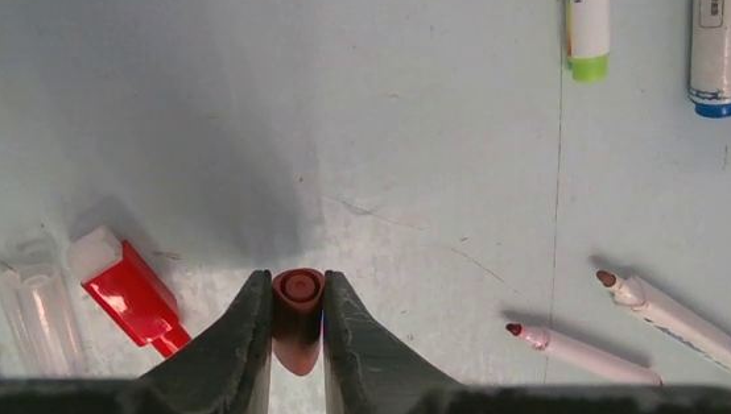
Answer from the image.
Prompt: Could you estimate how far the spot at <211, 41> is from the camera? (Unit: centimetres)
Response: 12.7

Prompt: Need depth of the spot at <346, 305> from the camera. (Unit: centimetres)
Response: 11.6

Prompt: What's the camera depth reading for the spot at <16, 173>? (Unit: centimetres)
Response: 12.2

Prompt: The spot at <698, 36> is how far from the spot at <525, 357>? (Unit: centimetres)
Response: 11.7

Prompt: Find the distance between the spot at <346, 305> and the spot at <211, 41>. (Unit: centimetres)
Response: 6.7

